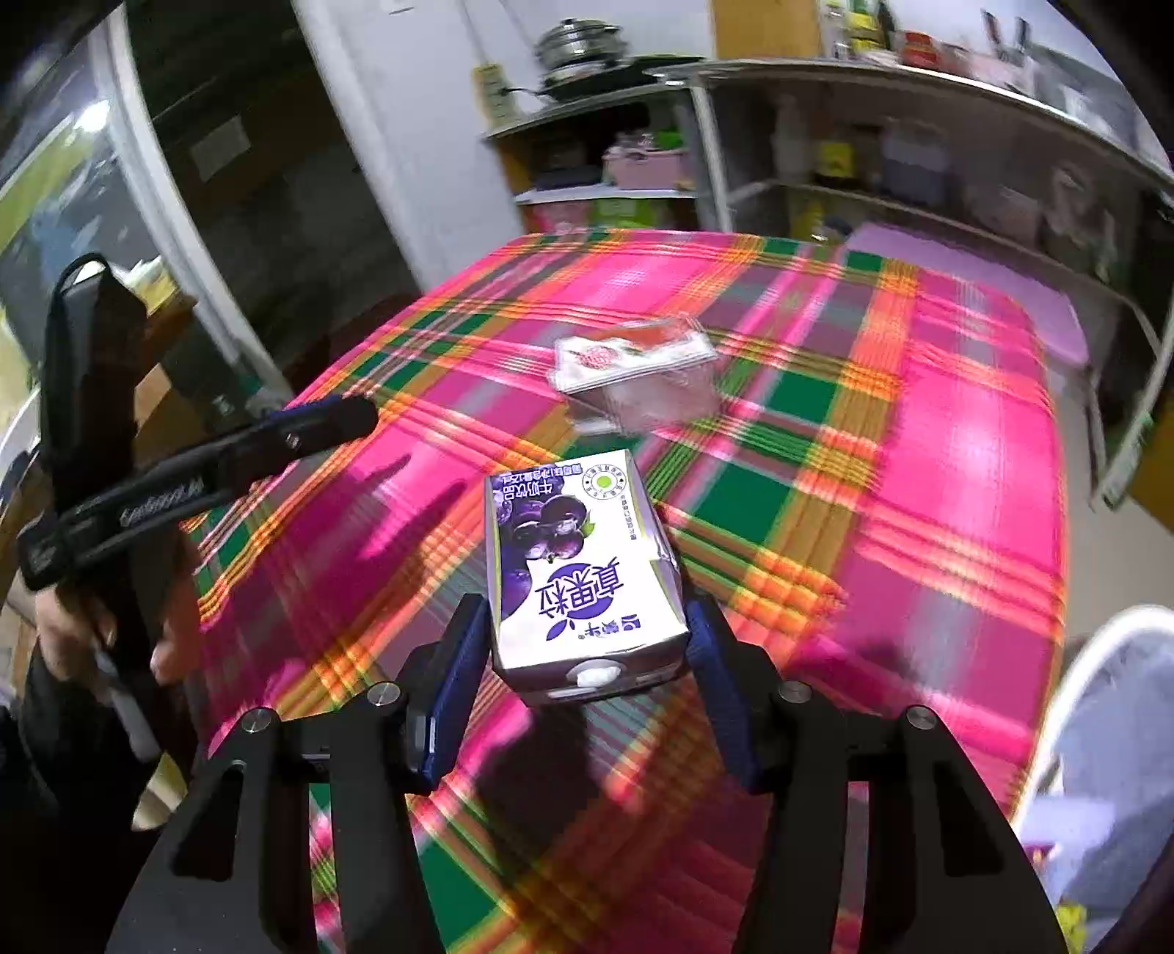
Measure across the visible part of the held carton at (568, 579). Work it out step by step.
True size ~ 5.3 cm
Endpoints: (489, 591), (676, 565)
Size in pixels = sqrt((676 - 489)**2 + (591 - 565)**2) = 189 px
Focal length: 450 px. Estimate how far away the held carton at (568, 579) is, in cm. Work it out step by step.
Distance from the camera = focal length * true size / size in pixels = 450 * 5.3 / 189 = 12.6 cm
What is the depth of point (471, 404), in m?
0.280
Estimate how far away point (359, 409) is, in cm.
16.9
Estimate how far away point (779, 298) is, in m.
0.274
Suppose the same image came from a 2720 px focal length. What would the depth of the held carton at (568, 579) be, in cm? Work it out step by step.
Distance from the camera = focal length * true size / size in pixels = 2720 * 5.3 / 189 = 76.3 cm
